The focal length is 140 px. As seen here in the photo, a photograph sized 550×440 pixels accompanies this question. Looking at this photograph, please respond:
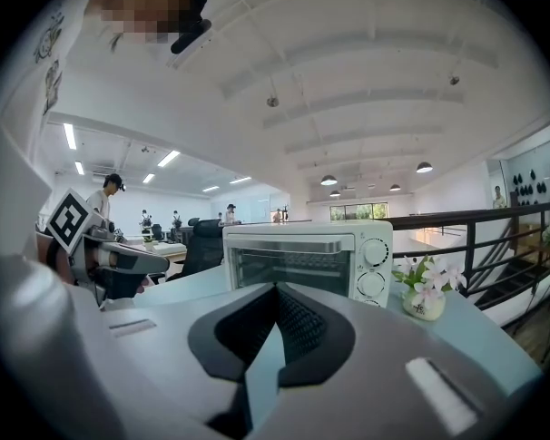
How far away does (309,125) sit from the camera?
3.192 meters

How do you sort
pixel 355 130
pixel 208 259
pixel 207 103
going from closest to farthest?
pixel 208 259 < pixel 207 103 < pixel 355 130

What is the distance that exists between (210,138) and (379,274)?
2.831m

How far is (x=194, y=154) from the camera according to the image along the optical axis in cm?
197.1

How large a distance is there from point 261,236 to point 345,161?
5.254m

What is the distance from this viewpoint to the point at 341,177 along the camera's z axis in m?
5.333

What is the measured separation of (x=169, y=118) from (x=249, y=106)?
175.6 cm

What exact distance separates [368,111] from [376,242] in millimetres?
4061

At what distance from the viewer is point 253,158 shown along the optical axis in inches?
129.70

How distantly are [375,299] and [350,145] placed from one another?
4.883 m

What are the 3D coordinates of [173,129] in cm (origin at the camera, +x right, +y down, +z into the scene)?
(-148.8, -130.9, 150.5)

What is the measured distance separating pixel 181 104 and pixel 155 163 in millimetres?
2892

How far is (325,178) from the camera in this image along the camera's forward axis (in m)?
3.756

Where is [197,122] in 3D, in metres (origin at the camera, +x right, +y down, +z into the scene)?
(-1.324, -1.628, 1.836)

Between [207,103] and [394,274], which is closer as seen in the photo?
[394,274]

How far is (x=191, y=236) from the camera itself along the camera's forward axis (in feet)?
4.242

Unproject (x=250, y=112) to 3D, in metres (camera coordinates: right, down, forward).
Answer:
(-0.591, -2.478, 2.621)

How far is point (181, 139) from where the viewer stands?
1654mm

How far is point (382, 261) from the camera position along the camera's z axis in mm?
203

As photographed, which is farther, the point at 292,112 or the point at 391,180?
the point at 391,180

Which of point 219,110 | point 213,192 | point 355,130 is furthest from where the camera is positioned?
point 213,192

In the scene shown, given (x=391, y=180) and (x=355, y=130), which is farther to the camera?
(x=391, y=180)

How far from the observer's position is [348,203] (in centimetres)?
533.0
